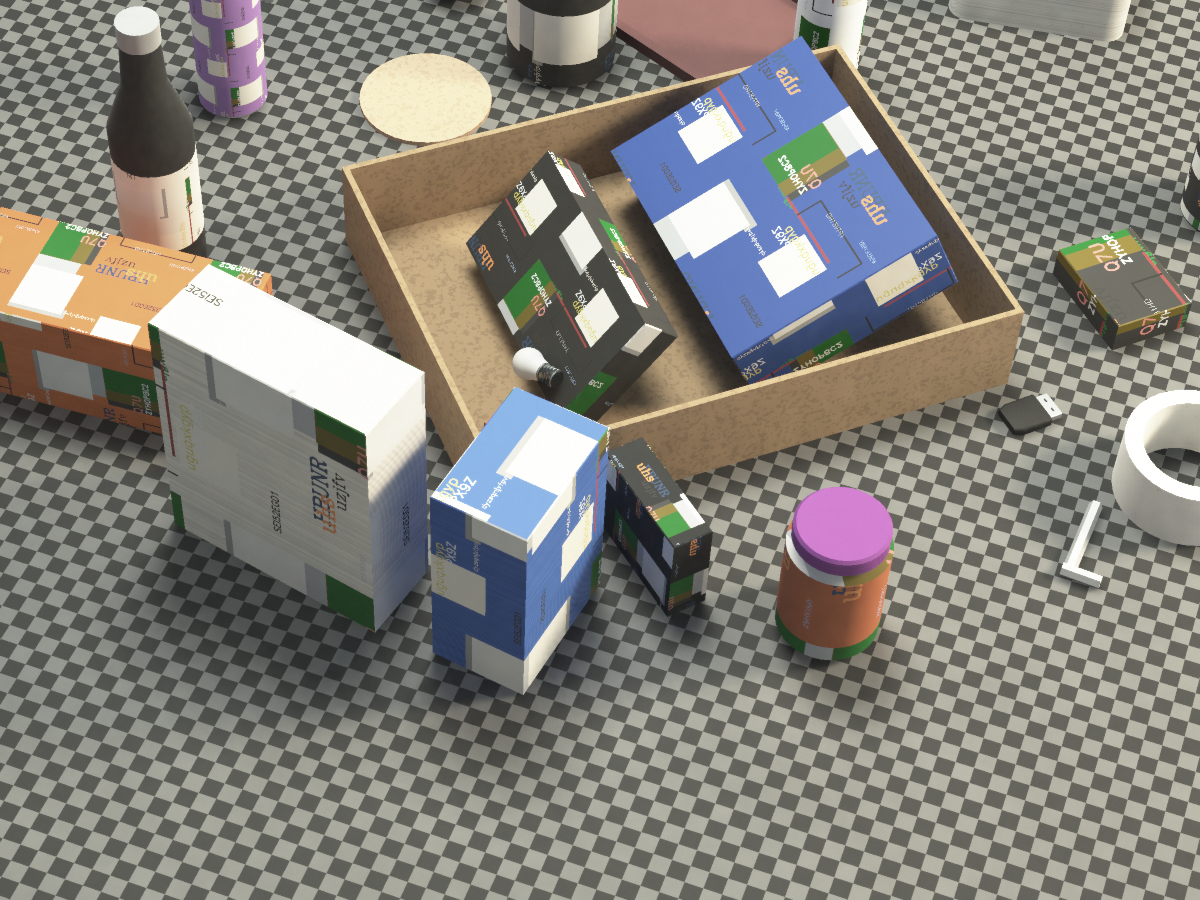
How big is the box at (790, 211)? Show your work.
Real span ≈ 16.4 cm
Edges: (684, 276), (883, 156)
Span in the image = √((883 - 684)² + (276 - 156)²) = 232 px
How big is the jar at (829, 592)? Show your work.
Real span ≈ 11.7 cm
Edges: (817, 657), (850, 488)
Span in the image = √((850 - 817)² + (657 - 488)²) = 172 px
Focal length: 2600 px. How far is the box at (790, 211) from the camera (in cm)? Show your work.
Depth = focal length × real span / span in the image = 2600 × 16.4 / 232 = 183.8 cm
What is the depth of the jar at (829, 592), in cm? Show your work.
Depth = focal length × real span / span in the image = 2600 × 11.7 / 172 = 176.9 cm
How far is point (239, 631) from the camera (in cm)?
170.7
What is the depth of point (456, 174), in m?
1.931
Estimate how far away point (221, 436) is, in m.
1.652
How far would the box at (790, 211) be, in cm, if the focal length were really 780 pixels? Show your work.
Depth = focal length × real span / span in the image = 780 × 16.4 / 232 = 55.1 cm
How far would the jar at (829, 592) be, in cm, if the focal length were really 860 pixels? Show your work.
Depth = focal length × real span / span in the image = 860 × 11.7 / 172 = 58.5 cm
